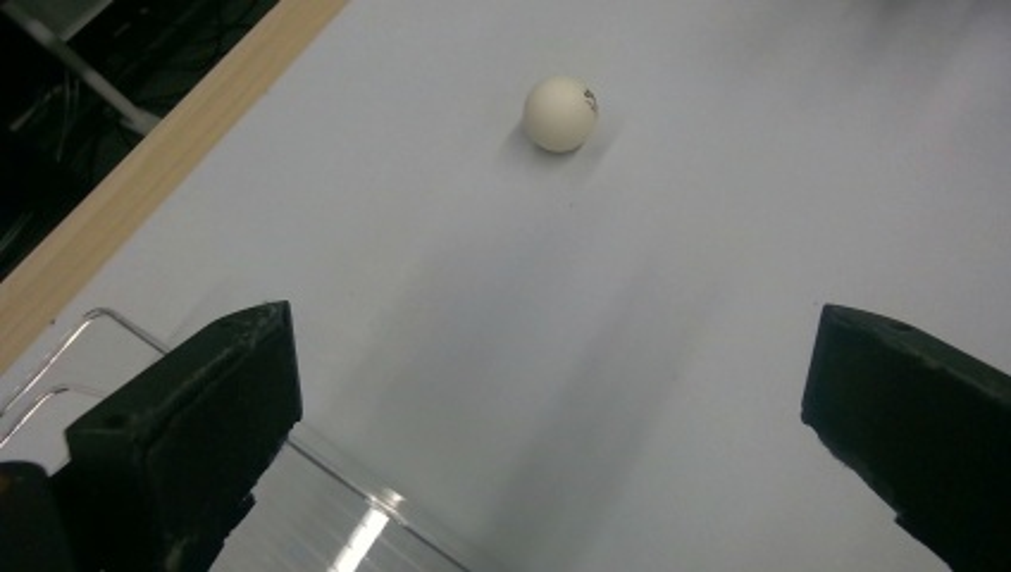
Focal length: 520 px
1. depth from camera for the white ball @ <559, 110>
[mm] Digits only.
271
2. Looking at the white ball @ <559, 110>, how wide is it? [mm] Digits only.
40
